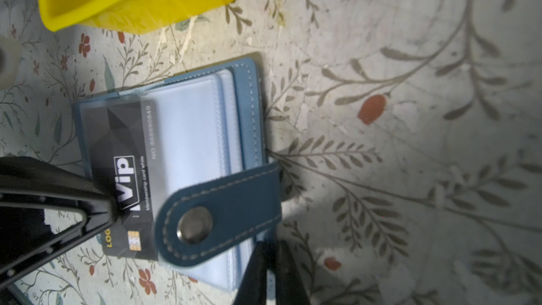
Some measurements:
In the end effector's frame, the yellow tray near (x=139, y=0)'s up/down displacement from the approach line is 0.095 m up.
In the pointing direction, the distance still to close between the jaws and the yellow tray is 0.029 m.
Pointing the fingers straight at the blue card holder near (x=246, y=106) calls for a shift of 0.013 m left and 0.057 m up.
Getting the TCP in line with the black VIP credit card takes 0.085 m left and 0.015 m up.
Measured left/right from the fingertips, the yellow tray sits 0.052 m left.
